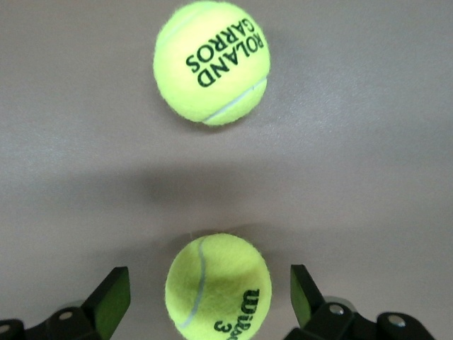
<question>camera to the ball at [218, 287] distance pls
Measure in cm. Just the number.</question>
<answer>14.6</answer>
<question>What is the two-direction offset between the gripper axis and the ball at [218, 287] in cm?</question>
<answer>right: 0.5 and down: 0.0</answer>
